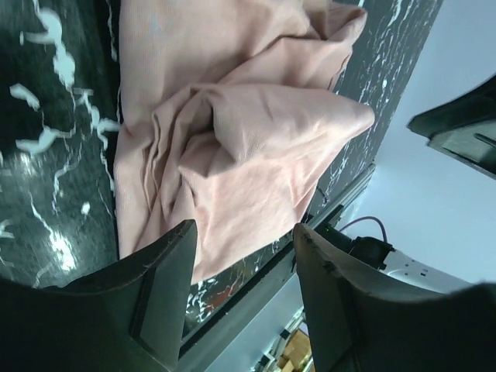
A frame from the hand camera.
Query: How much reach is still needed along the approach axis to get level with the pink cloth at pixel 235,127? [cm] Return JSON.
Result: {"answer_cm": 3.1}
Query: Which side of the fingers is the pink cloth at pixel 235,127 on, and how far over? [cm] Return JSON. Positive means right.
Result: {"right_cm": -0.5}
